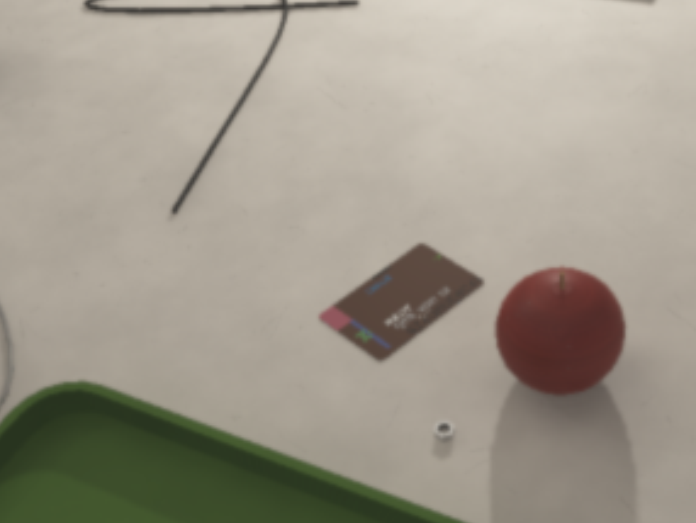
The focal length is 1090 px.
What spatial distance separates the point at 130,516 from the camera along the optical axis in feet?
1.781

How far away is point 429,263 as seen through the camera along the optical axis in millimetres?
659

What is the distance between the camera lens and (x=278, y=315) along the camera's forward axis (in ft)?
2.107

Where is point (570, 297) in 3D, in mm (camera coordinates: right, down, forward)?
(111, 18, 539)

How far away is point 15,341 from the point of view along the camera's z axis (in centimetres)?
65.0

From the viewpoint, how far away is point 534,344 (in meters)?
0.537

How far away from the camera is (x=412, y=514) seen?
502 mm

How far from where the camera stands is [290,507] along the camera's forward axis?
21.08 inches

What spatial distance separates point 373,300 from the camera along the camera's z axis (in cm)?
64.1
